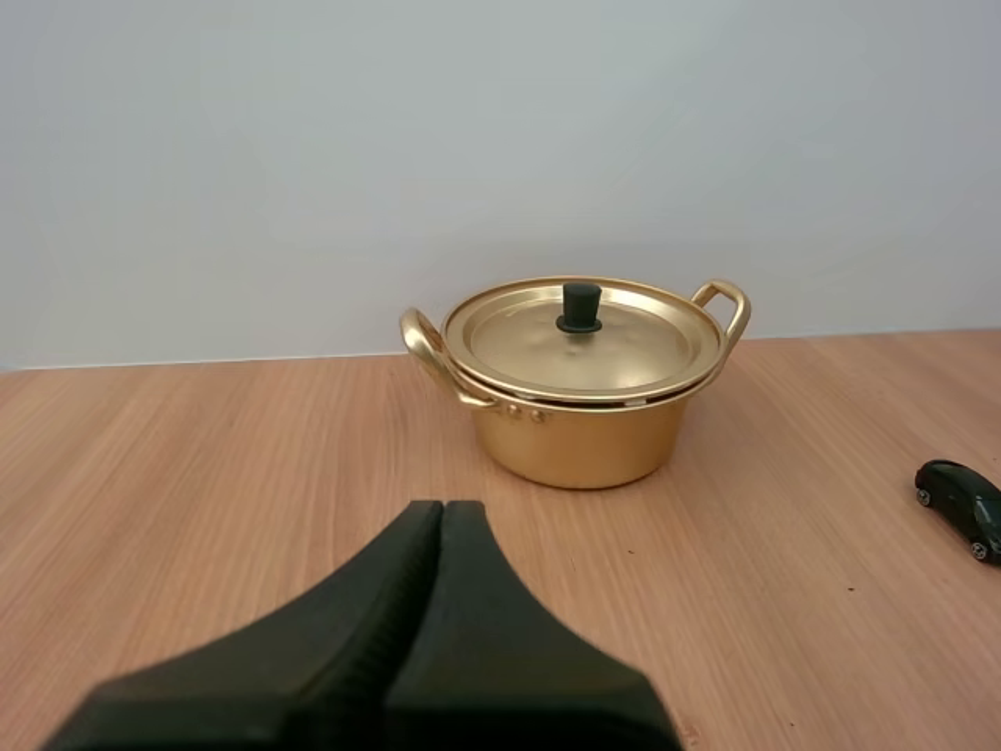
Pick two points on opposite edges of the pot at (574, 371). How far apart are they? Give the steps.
Actual size ≈ 13.2 cm
Edges: (575, 277), (575, 487)
Apparent size = 487 − 277 = 210 px
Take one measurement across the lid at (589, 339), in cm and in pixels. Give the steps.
Actual size ≈ 16.6 cm
Edges: (446, 339), (723, 339)
Apparent size = 723 − 446 = 277 px
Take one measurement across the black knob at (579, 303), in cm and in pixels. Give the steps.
Actual size ≈ 3.0 cm
Edges: (579, 283), (579, 332)
Apparent size = 332 − 283 = 49 px
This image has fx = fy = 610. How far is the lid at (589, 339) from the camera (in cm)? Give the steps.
Distance = focal length × actual size ÷ apparent size = 610 × 16.6 ÷ 277 = 36.6 cm
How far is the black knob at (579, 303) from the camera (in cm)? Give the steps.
Distance = focal length × actual size ÷ apparent size = 610 × 3.0 ÷ 49 = 37.3 cm
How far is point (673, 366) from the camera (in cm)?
33.7
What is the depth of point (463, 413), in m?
0.422
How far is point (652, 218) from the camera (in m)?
0.472
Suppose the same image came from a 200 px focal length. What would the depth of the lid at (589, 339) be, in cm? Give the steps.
Distance = focal length × actual size ÷ apparent size = 200 × 16.6 ÷ 277 = 12.0 cm
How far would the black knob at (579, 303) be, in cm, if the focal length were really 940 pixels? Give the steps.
Distance = focal length × actual size ÷ apparent size = 940 × 3.0 ÷ 49 = 57.6 cm
